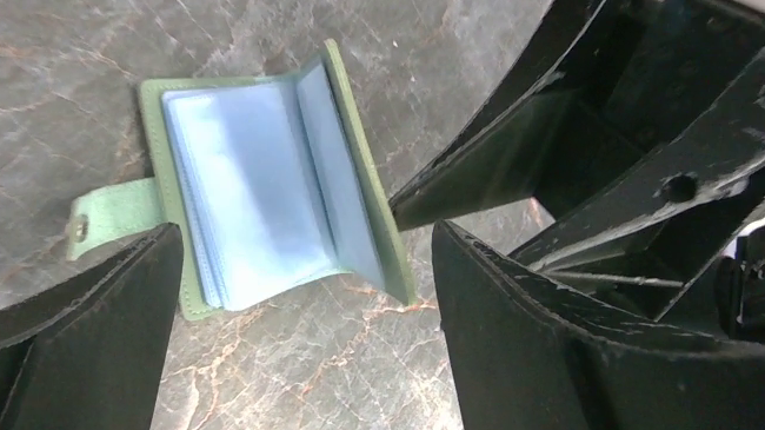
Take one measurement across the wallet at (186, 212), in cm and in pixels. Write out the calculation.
Real span ≈ 12.2 cm
Edge pixels: (69, 238), (376, 170)
Span in the image = √((376 − 69)² + (238 − 170)²) = 314 px
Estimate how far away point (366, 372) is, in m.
0.264
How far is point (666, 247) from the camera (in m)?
0.171
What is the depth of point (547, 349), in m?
0.072
